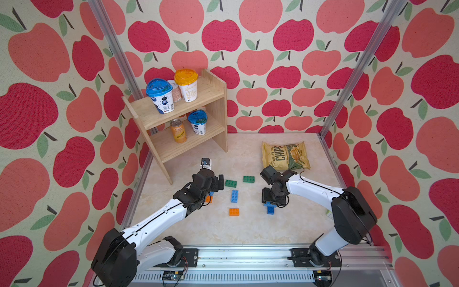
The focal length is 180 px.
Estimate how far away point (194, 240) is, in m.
0.807
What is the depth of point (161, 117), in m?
0.701
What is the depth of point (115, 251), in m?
0.412
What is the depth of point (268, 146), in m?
1.099
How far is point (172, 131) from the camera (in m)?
0.842
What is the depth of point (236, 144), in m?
1.175
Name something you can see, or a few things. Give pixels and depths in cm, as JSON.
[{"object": "orange square lego brick", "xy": [233, 212], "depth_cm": 87.1}, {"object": "wooden two-tier shelf", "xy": [213, 92], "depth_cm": 80.7}, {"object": "yellow chips bag", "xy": [283, 157], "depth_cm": 100.8}, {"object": "orange lid yogurt cup", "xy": [189, 94], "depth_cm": 72.9}, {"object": "orange soda can", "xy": [180, 135], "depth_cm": 84.8}, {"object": "pink yogurt cup behind", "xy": [177, 95], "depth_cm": 74.8}]
